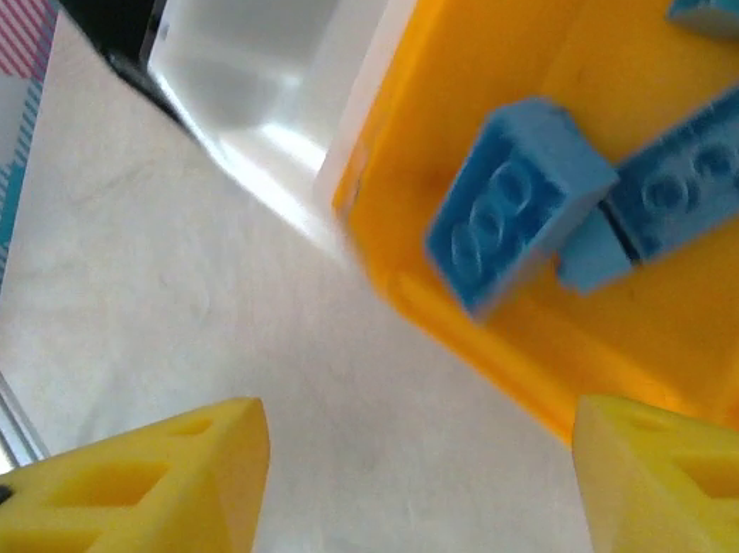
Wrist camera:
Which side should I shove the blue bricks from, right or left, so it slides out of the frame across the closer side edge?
Left.
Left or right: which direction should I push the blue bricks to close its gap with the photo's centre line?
Left.
